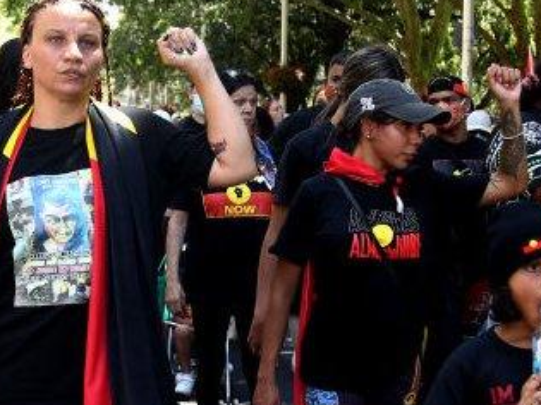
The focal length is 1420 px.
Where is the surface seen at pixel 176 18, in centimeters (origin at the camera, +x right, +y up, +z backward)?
(-204, 396, -3083)

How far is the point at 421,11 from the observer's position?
122 feet

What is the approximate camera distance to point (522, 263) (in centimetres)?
376

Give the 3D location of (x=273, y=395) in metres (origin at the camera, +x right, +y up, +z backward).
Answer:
(0.01, -0.65, -4.80)

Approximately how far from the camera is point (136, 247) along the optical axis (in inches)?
151

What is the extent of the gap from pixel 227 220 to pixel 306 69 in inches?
1375

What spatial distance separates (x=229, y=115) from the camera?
12.9 feet

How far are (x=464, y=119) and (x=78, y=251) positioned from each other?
350cm

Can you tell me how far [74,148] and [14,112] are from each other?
0.80 ft

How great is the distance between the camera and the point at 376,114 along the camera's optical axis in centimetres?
462

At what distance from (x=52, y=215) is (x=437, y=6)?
2802 centimetres

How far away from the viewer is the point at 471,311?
573cm

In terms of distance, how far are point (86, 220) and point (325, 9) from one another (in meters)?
31.3

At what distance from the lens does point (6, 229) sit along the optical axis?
386 centimetres

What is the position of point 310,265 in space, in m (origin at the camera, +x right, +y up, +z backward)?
(0.13, -0.21, -4.77)

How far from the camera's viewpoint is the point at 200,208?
7.41 m

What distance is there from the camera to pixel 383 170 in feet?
15.5
